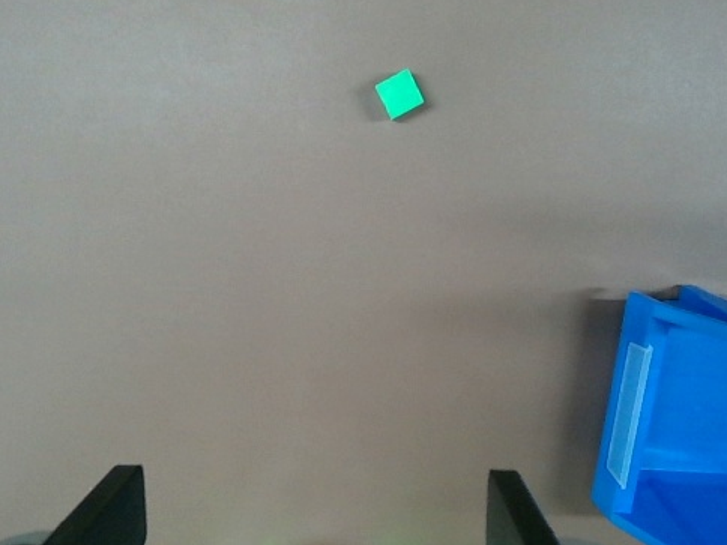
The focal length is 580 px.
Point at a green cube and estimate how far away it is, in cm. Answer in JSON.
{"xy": [397, 95], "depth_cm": 54.1}
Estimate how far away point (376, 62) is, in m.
0.549
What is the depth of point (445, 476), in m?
0.663
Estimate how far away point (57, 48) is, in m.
0.563
